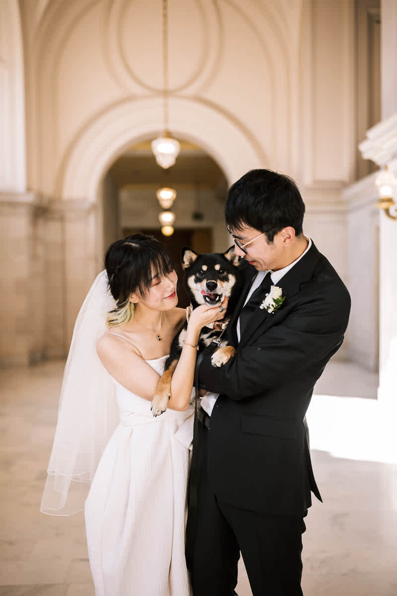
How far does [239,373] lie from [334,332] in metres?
0.33

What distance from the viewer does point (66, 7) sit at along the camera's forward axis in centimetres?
989

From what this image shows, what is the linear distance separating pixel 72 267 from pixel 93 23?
16.1ft

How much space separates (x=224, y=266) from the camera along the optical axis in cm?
214

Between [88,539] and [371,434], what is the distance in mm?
3899

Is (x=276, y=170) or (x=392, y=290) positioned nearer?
(x=392, y=290)

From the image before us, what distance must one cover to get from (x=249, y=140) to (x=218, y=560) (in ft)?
31.0

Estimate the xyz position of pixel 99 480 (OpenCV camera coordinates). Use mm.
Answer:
(-390, 716, 1983)

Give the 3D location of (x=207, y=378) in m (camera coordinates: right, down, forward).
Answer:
(0.03, 0.26, 1.66)

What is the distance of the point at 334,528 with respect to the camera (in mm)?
3268

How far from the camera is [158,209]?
1942 cm

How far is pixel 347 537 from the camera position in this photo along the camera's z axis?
10.4ft

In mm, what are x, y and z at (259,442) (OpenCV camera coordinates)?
(193, 460, 1602)

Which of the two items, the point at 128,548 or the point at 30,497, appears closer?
the point at 128,548

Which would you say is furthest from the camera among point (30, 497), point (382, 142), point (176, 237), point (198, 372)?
point (176, 237)

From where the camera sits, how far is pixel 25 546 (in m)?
3.07

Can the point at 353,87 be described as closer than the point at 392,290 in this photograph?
No

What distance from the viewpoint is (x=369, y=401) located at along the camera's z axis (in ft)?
21.4

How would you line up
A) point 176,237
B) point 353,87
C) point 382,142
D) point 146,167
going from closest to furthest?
point 382,142, point 353,87, point 146,167, point 176,237

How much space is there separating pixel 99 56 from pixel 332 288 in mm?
10108

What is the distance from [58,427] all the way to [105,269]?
0.76m

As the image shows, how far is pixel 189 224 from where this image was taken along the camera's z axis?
18938 mm

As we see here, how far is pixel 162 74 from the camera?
10.1 m
